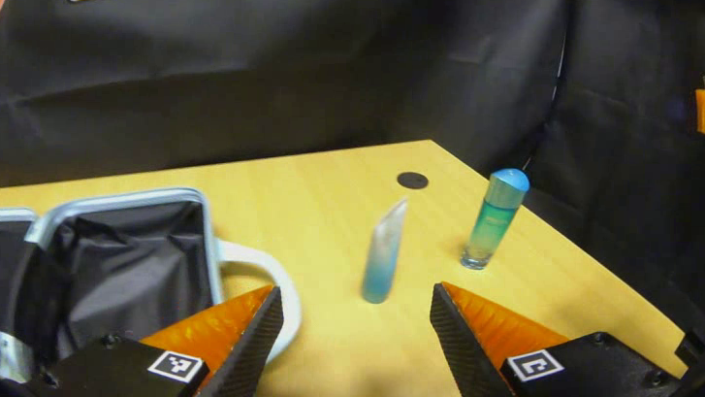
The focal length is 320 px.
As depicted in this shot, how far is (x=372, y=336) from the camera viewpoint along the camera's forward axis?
273mm

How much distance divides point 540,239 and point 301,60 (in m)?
0.485

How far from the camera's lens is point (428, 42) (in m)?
0.497

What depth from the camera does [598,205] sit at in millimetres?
633

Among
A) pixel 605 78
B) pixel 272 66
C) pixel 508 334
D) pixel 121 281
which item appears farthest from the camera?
pixel 605 78

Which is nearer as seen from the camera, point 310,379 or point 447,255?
point 310,379

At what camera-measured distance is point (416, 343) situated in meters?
0.267

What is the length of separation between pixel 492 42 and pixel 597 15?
0.326 meters

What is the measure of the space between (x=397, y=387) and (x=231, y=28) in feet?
1.771

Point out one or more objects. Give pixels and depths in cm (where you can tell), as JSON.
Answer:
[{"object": "tube", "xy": [384, 253], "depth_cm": 26.0}, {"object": "bottle", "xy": [494, 218], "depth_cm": 29.3}, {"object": "open suitcase", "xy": [84, 273]}]

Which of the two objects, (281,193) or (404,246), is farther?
(281,193)

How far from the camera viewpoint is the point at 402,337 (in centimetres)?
27.2

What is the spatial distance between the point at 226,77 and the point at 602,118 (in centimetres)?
83.2

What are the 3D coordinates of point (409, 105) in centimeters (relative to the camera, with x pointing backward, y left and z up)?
(-57.3, -11.3, 20.7)

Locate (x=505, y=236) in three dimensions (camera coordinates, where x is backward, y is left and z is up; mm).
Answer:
(-397, -216, -67)

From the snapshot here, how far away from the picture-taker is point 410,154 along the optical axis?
1.927 feet

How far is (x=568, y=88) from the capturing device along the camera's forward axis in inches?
23.88

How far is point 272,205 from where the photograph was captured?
43.0 cm
